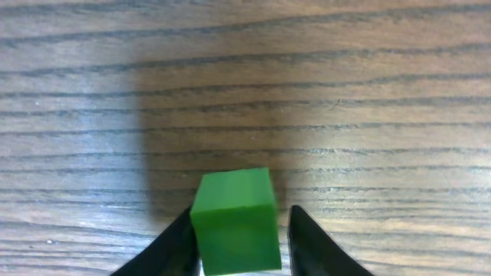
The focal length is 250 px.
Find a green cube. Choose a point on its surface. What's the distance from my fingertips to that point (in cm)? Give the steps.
Where the fingertips would meet: at (245, 217), depth ≈ 9.9 cm
Green cube: at (234, 214), depth ≈ 7.5 cm
Ahead = object depth - fingertip depth = 7.5 - 9.9 = -2.4 cm
Right of the fingertips ≈ -0.3 cm
Down from the fingertips ≈ -0.8 cm
Straight-line distance = √(ahead² + right² + down²) = √((-2.4)² + (-0.3)² + (-0.8)²) = 2.5 cm
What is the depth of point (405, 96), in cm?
9.6
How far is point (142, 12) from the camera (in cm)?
8.7
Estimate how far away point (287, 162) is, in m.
0.102
